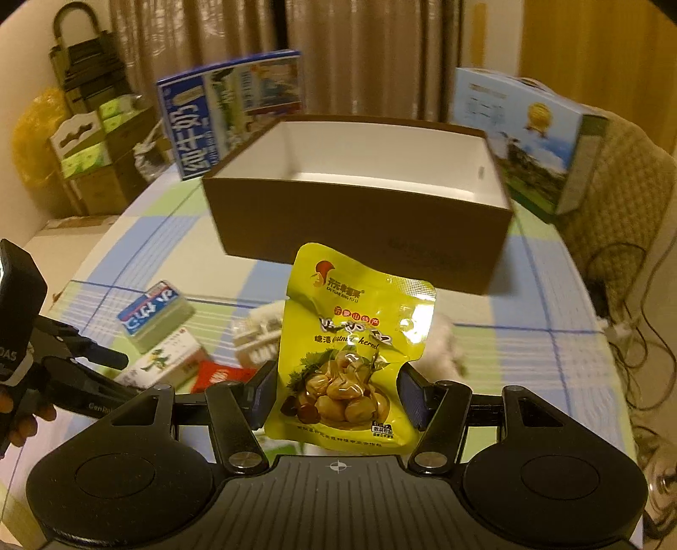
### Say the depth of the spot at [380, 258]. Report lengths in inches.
13.7 in

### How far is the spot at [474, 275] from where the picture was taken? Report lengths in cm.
32.7 cm

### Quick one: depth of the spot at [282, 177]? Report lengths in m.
0.541 m

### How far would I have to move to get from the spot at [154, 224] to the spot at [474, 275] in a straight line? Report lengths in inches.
20.0 in

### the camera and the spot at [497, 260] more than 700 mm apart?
no

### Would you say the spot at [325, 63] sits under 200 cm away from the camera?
yes

